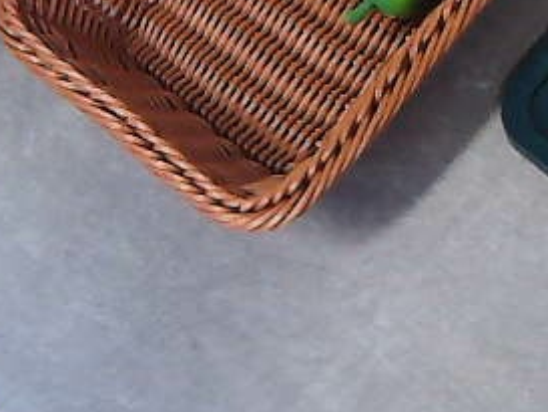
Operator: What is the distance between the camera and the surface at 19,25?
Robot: 44.1 cm.
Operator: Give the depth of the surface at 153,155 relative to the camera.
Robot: 39.3 cm.
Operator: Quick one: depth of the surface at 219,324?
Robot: 42.8 cm.
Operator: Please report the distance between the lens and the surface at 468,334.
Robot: 38.5 cm.
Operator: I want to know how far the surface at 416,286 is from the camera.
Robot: 40.1 cm.
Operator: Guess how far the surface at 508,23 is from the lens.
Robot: 42.7 cm.
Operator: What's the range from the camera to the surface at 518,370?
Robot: 37.2 cm.
